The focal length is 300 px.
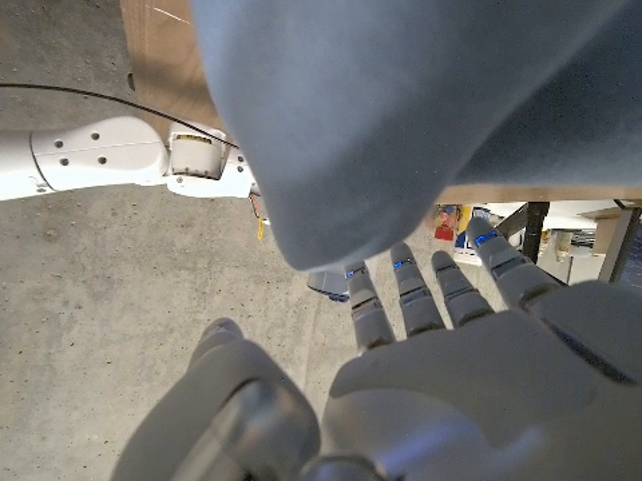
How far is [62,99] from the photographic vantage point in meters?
0.707

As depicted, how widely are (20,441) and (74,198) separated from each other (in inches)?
19.89

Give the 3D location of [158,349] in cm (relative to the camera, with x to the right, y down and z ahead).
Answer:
(-42.0, 26.4, 81.3)

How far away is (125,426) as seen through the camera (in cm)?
78.8

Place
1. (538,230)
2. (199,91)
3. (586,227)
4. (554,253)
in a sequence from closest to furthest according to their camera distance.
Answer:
(199,91) → (538,230) → (586,227) → (554,253)

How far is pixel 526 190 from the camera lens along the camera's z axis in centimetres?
54.5

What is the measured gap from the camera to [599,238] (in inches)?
34.54

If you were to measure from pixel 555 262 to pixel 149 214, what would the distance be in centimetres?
191.4

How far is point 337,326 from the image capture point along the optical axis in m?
1.045

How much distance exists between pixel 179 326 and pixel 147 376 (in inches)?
5.24

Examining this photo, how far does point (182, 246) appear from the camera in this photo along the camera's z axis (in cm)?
83.0

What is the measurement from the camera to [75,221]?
0.739 metres

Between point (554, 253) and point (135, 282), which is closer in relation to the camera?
point (135, 282)

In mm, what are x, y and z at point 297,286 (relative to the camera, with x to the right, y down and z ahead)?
(-71, 140, 973)

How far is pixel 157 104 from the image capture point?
56.8 centimetres

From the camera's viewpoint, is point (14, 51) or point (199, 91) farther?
point (14, 51)

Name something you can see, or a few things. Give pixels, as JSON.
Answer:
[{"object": "blue fabric", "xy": [458, 92]}]

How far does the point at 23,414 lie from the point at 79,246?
0.356 m
